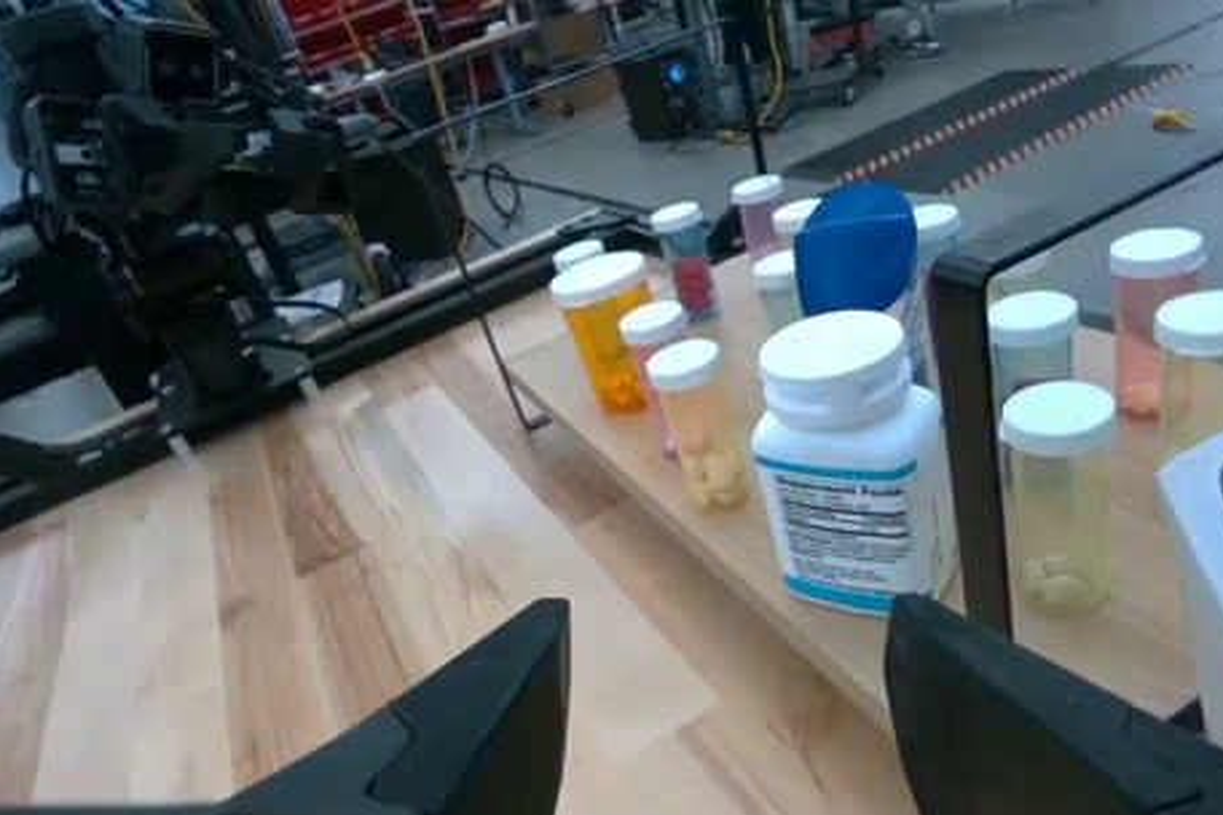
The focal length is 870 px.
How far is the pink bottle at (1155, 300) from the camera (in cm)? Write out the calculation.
Physical span ≈ 6.3 cm
Endpoints: (1155, 229), (1155, 416)
Span in pixels = 416 - 229 = 187 px
Distance from the camera = focal length * physical span / span in pixels = 870 * 6.3 / 187 = 29.3 cm
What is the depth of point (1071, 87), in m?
4.085
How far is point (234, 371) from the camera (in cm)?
68.9
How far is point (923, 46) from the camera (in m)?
5.540
